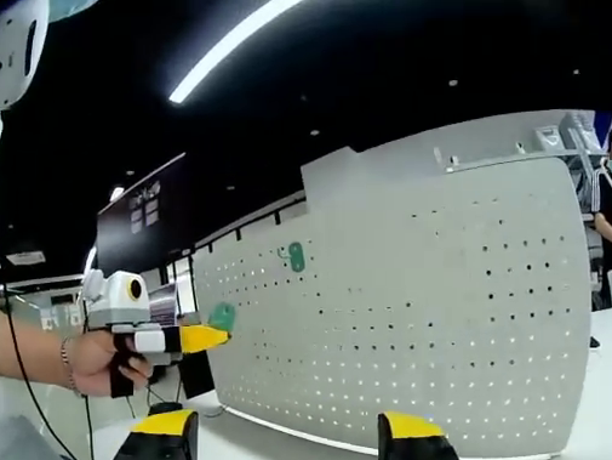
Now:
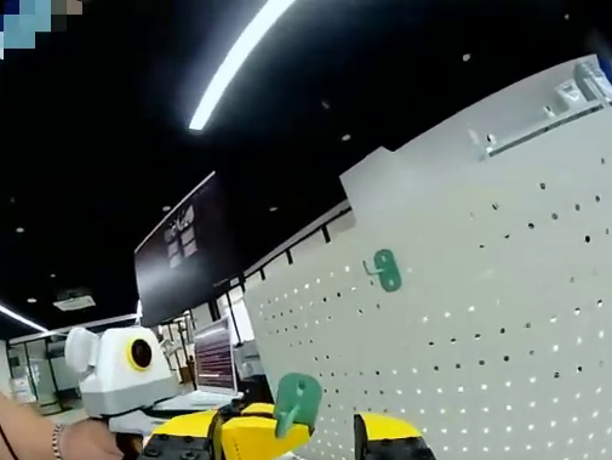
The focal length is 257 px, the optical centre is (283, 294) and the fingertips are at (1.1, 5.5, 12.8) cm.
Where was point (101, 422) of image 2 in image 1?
[105, 330]
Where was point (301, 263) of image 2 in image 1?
[247, 241]
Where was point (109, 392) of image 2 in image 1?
[115, 308]
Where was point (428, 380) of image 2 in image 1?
[348, 356]
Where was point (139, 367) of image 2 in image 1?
[134, 297]
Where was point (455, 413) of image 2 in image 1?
[370, 385]
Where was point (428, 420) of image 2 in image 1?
[348, 389]
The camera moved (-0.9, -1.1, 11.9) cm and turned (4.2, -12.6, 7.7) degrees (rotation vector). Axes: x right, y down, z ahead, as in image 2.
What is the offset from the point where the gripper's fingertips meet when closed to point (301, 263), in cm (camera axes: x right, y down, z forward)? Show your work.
In image 1: (247, 241)
Lens distortion: small
Without the rotation = (247, 241) rotated by (-4.2, 12.6, -7.7) degrees = (298, 262)
Disparity in x = 298 - 301 = -3 px, too small to triangulate
Depth ≈ 36.0 cm
Right of the camera = (x - centre x) · depth / focal length = (301 - 283) · 36.0 / 257 = 2.5 cm
Down from the camera = (y - centre y) · depth / focal length = (263 - 294) · 36.0 / 257 = -4.3 cm
From the fingertips = (right, down, depth) - fingertips = (2.5, -4.3, 36.0) - (1.1, 5.5, 12.8) = (1.4, -9.8, 23.2) cm
Is that point where the fingertips would close? no
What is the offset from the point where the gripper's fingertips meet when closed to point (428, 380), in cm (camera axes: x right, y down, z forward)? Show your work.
In image 1: (348, 356)
Lens distortion: too large to triangulate
Depth ≈ 22.8 cm
Right of the camera ≈ 15.2 cm
Down from the camera ≈ 9.0 cm
From the fingertips = (right, down, depth) - fingertips = (15.2, 9.0, 22.8) - (1.1, 5.5, 12.8) = (14.1, 3.5, 10.0) cm
Is that point where the fingertips would close? no
